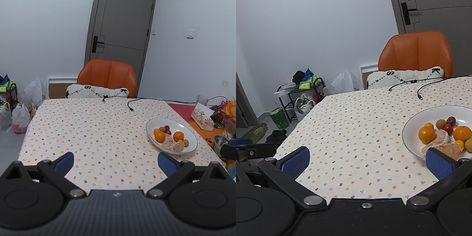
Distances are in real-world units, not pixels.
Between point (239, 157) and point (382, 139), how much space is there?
35.0 centimetres

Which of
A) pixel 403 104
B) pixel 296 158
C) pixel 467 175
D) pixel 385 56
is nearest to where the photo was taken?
pixel 467 175

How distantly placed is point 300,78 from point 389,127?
1.844 meters

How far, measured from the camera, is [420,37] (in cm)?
96.7

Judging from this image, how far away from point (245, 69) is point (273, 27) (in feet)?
3.062

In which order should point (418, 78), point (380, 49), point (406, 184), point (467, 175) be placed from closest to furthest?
point (467, 175) → point (406, 184) → point (418, 78) → point (380, 49)

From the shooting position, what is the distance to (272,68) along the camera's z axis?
230.6cm

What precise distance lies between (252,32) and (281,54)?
2.022 ft

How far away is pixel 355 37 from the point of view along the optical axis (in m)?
1.817

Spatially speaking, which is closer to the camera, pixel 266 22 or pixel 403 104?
pixel 403 104

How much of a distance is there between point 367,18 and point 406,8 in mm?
420

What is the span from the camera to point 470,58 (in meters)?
1.570

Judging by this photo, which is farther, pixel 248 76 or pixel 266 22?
pixel 248 76

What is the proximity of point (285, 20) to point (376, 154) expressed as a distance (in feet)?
7.048

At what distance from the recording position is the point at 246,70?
2.458m

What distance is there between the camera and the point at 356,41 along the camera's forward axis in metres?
1.838

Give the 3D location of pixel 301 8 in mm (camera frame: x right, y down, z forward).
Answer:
(-639, -1250, 1766)

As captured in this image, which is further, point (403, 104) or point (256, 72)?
point (256, 72)

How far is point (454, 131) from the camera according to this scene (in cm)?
35.6

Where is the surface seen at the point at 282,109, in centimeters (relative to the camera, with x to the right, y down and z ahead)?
(-97.4, -9.7, 234.5)

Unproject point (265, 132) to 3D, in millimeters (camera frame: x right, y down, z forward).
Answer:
(-1303, 223, 2434)

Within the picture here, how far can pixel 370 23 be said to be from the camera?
1.696 m

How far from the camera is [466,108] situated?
39.0cm
